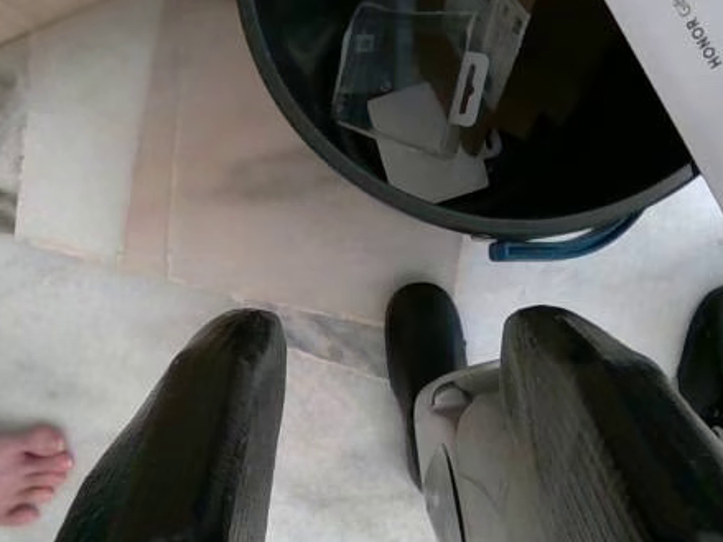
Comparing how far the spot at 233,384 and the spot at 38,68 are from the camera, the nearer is the spot at 233,384.
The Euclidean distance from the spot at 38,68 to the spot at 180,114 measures 14.5 cm.
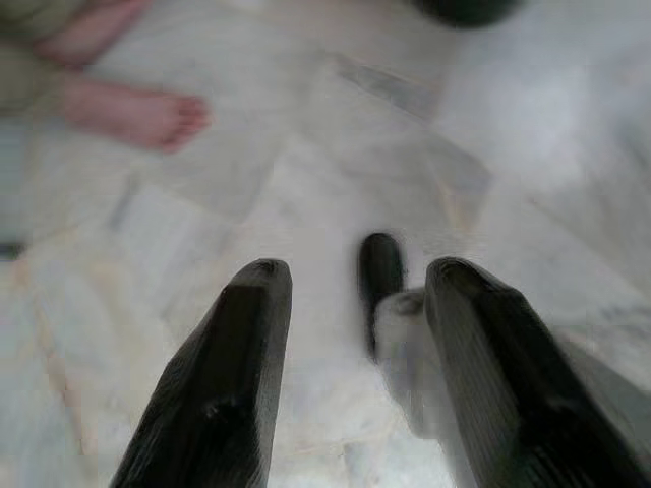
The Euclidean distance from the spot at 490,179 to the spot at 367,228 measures 20.2 cm.
